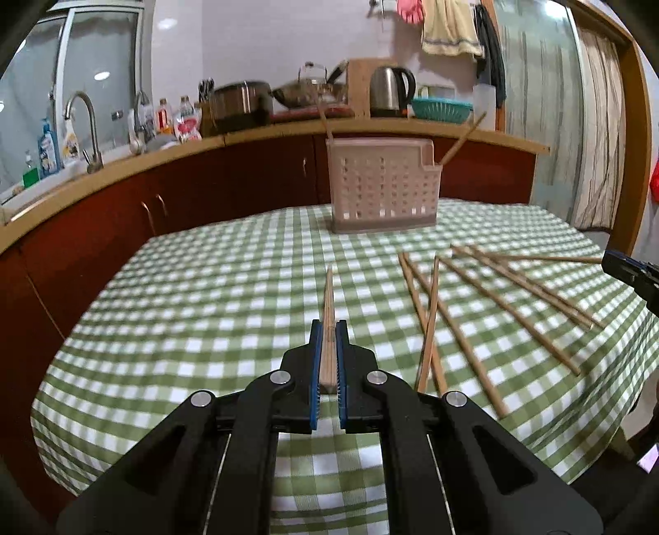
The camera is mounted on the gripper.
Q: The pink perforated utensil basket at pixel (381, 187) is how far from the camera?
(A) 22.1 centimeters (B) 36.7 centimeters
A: B
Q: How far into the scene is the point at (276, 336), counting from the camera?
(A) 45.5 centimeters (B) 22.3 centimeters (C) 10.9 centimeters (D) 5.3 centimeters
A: B
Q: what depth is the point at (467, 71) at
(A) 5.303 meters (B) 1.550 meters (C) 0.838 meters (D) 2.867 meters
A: C
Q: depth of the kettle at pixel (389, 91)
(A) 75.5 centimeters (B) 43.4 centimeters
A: A
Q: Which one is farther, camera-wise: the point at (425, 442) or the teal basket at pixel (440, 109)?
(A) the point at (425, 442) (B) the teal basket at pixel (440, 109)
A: B
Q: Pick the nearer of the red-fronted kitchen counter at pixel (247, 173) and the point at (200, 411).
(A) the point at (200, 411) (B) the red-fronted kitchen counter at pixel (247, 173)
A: A
